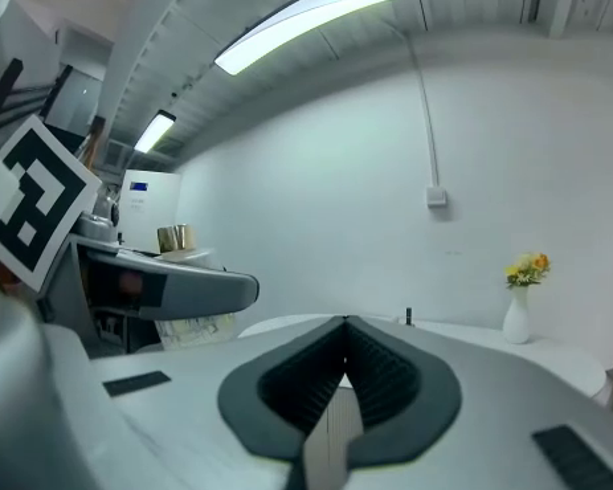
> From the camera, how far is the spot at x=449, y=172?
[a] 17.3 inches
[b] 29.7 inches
[b]
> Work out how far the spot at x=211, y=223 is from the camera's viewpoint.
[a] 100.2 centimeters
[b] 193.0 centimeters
[b]
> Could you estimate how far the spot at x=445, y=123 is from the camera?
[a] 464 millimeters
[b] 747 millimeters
[b]
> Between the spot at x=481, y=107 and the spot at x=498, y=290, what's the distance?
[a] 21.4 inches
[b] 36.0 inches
[b]
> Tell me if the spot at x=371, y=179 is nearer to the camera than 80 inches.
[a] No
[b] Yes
[b]
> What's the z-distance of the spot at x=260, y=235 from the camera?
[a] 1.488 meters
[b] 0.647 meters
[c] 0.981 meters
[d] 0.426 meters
[a]
